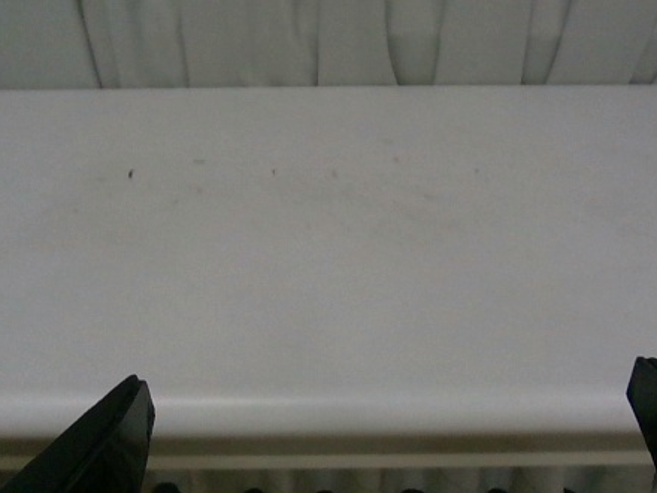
- Distance of pixel (427, 91) from the lens? Report lengths in cm. Format: JSON
- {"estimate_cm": 67.2}
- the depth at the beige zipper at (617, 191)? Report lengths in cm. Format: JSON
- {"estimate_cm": null}
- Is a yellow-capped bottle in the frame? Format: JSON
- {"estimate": false}
- How far away from the viewer does the white table at (318, 253) sit? Report lengths in cm. Format: JSON
- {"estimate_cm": 42.4}
- Verify: pixel (617, 180) has smaller depth from the camera than pixel (612, 45). Format: JSON
- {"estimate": true}
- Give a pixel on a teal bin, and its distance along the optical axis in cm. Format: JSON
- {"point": null, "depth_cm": null}
